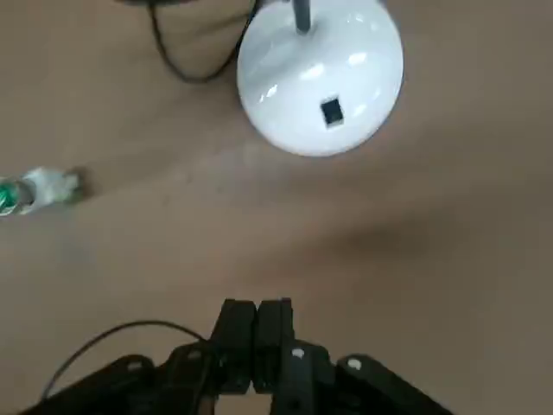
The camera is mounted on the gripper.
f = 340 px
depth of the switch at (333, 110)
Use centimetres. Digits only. 26.6
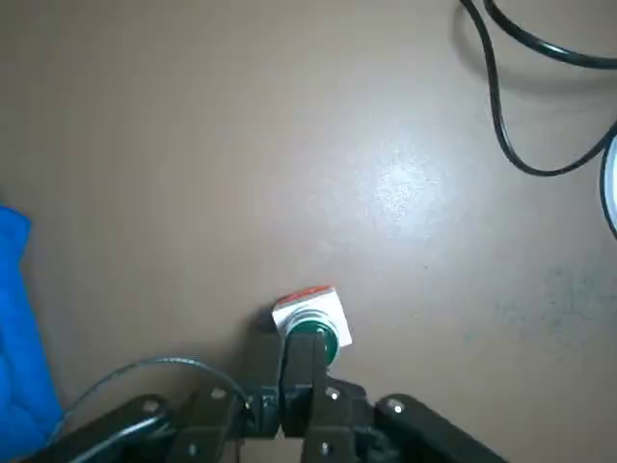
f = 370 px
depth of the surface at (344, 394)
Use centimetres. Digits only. 9.9
